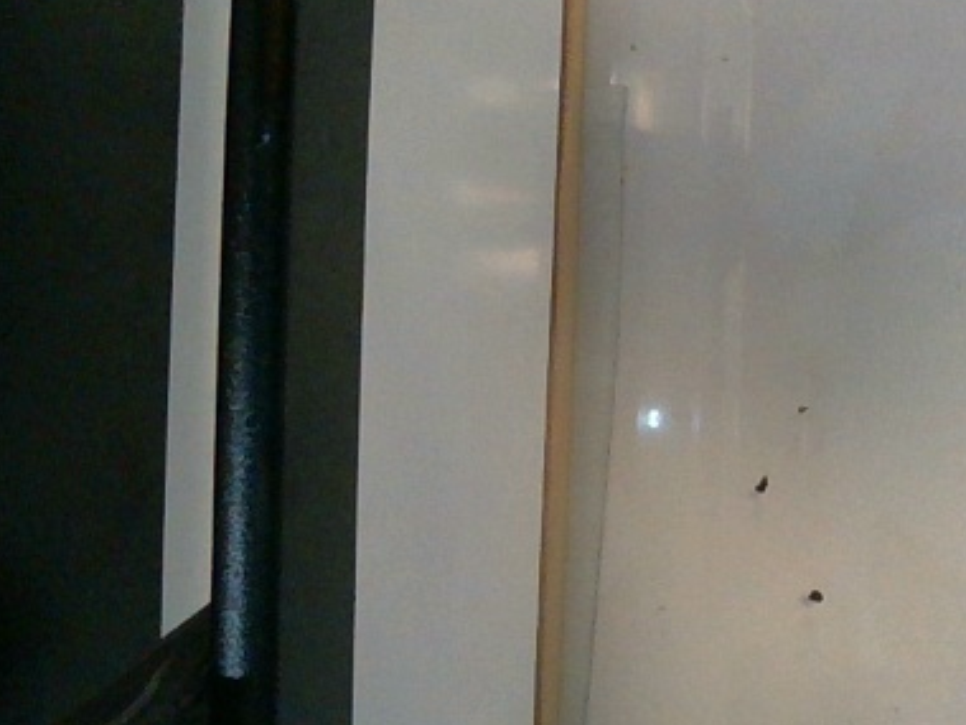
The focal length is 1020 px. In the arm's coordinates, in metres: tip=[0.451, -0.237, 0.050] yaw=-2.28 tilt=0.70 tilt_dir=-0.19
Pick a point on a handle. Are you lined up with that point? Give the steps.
Handle: at (273, 311)
Where the gripper would land if lowered vertically: (853, 565)
Offset right in the picture: about -0.024 m
Offset up in the picture: about 0.029 m
Picture right, in the arm's axes = (cos(yaw), sin(yaw)) = (cos(-2.28), sin(-2.28)) = (-0.651, -0.759)
Picture up, in the arm's axes = (-sin(yaw), cos(yaw)) = (0.759, -0.651)
Move = offset right * picture right + offset up * picture up = -0.024 * (-0.651, -0.759) + 0.029 * (0.759, -0.651) = (0.038, -0.001) m
Target = tip + move = (0.451, -0.237) + (0.038, -0.001) = (0.489, -0.238) m
Distance to move = sqrt(0.038^2 + (-0.001)^2) = 0.038 m
Lined up (within 0.02 m)? 0.038 >= 0.02, so no
